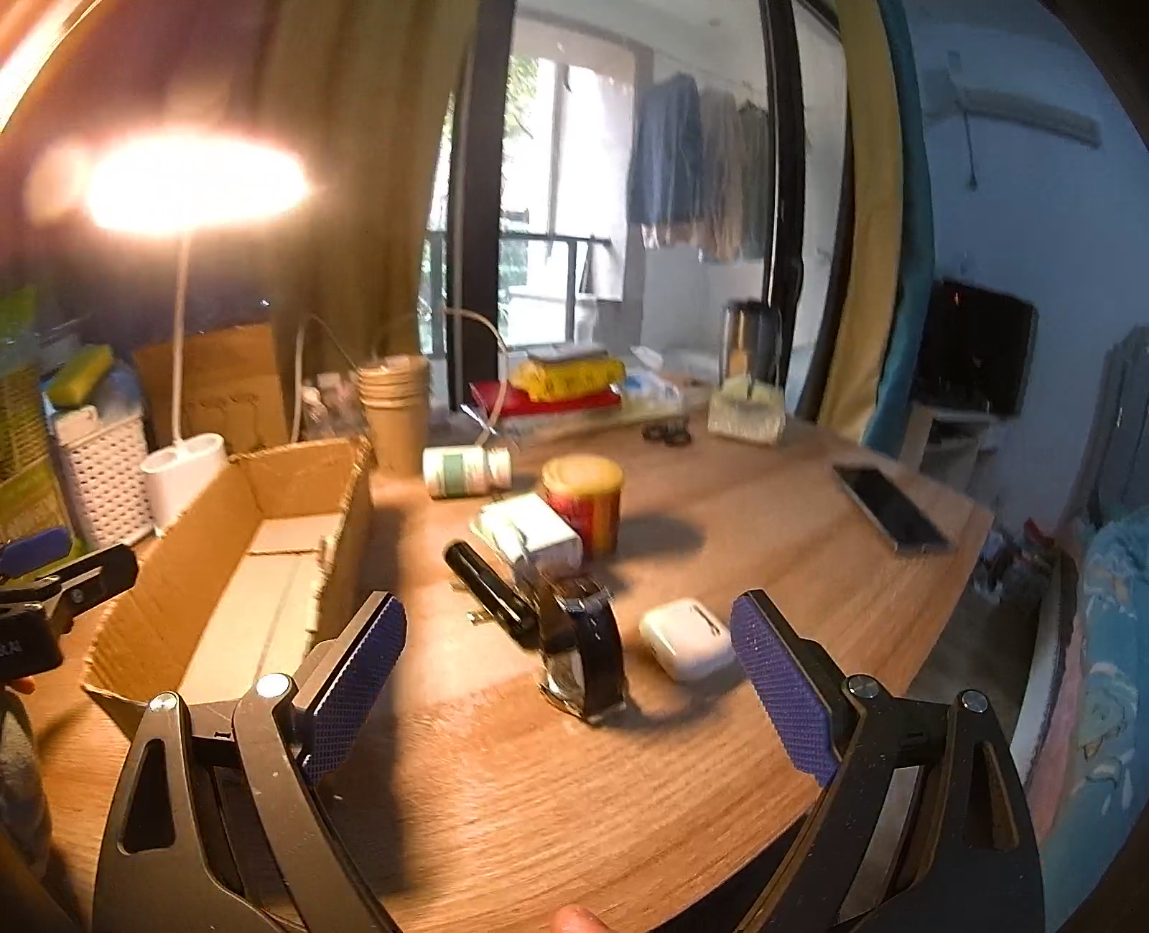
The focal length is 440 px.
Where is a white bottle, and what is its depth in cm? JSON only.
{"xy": [465, 470], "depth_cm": 37.7}
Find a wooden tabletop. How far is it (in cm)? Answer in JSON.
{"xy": [575, 790], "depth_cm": 15.7}
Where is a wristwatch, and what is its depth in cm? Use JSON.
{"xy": [584, 661], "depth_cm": 17.8}
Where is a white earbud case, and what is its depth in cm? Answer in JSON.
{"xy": [686, 641], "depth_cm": 21.5}
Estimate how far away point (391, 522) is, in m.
0.34
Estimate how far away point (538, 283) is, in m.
2.41
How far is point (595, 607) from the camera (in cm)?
18.6
